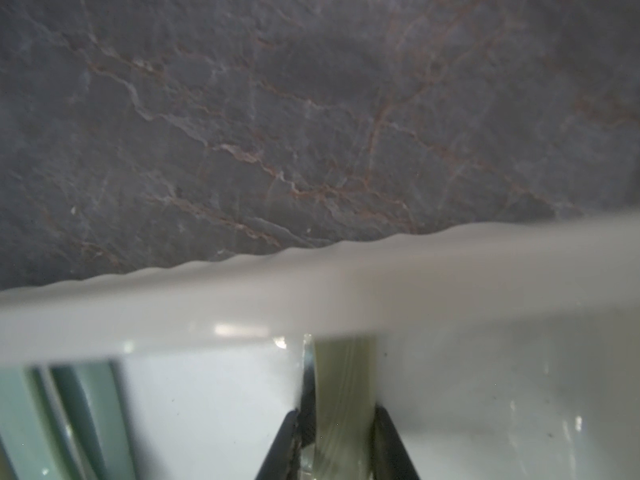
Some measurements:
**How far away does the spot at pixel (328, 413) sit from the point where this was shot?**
About 3.4 inches

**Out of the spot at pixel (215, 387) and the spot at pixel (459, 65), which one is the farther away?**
The spot at pixel (215, 387)

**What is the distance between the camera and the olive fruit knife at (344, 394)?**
About 3.3 inches

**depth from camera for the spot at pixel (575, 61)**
About 2.7 inches

